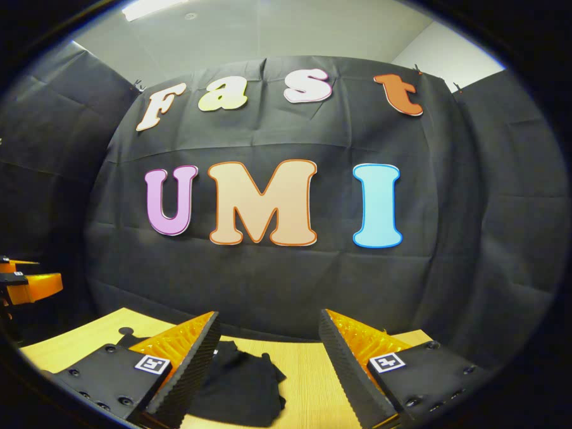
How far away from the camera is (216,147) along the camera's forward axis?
707mm

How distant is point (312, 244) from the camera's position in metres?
0.623

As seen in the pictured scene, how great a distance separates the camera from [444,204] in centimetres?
57.5

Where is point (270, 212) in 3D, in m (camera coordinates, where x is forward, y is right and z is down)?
(0.649, -0.047, -0.007)

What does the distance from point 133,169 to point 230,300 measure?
770mm

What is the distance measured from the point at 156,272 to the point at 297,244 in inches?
21.97

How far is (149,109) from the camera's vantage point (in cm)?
78.5

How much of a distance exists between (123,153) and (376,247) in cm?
117.5

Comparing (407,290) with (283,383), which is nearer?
(283,383)

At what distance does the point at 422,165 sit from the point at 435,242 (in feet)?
0.991

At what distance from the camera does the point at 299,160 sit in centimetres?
66.1

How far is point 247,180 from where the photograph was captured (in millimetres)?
669

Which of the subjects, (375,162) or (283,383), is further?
(375,162)

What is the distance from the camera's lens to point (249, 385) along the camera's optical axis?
0.957ft

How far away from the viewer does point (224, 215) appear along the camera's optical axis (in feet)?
2.180

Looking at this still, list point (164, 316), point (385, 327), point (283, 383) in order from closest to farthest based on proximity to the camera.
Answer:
point (283, 383) < point (385, 327) < point (164, 316)

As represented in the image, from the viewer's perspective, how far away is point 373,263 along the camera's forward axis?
58.6 cm

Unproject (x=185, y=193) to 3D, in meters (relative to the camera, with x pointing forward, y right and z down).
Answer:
(0.693, -0.361, -0.097)

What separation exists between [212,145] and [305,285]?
2.122ft

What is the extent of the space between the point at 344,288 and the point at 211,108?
0.930 m

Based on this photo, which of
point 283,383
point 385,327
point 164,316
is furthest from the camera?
point 164,316

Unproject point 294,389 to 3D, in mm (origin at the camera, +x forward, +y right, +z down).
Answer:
(296, 33, 426)

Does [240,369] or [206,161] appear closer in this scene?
[240,369]
